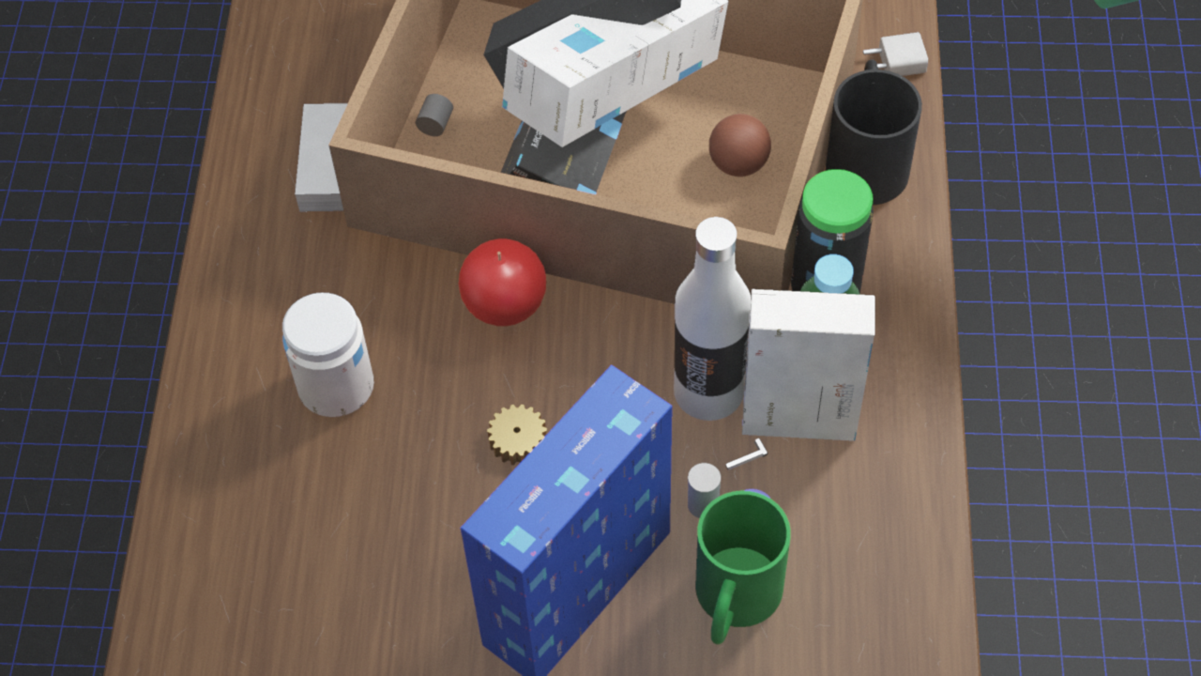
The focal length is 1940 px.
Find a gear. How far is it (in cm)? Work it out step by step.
Position in the image: (515, 433)
Edge pixels: (494, 452), (532, 411)
Apparent size = √((532 - 494)² + (452 - 411)²) = 56 px
Physical size ≈ 4.8 cm
Distance from the camera = focal length × physical size / apparent size = 1940 × 4.8 / 56 = 166.3 cm
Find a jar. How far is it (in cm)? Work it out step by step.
Position in the image: (832, 224)
Edge pixels: (796, 228), (869, 236)
Apparent size = √((869 - 796)² + (236 - 228)²) = 73 px
Physical size ≈ 6.0 cm
Distance from the camera = focal length × physical size / apparent size = 1940 × 6.0 / 73 = 159.5 cm
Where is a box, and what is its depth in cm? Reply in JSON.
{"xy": [571, 524], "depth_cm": 136.9}
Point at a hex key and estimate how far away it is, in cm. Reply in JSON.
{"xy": [749, 457], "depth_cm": 161.3}
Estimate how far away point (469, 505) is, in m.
1.601
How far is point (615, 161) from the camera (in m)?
1.784
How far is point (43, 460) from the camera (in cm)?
249.9
